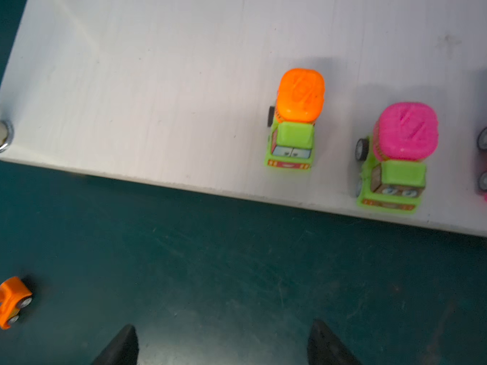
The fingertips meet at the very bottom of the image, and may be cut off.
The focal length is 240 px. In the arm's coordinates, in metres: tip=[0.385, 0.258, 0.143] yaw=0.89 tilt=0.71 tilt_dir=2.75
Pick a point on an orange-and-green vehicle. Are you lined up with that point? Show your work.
Orange-and-green vehicle: pixel (294, 114)
Spot straight below the gripper: (247, 288)
Offset right in the picture ≈ 0.040 m
Offset up in the picture ≈ 0.100 m
Picture right, in the arm's axes = (cos(yaw), sin(yaw)) = (cos(0.89), sin(0.89)) = (0.629, 0.777)
Picture up, in the arm's axes = (-sin(yaw), cos(yaw)) = (-0.777, 0.629)
Move = offset right * picture right + offset up * picture up = 0.040 * (0.629, 0.777) + 0.100 * (-0.777, 0.629) = (-0.053, 0.094) m
Goal = tip + move = (0.385, 0.258) + (-0.053, 0.094) = (0.332, 0.352) m
Distance to move = sqrt((-0.053)^2 + 0.094^2) = 0.108 m
Lined up (within 0.02 m)? 0.108 >= 0.02, so no
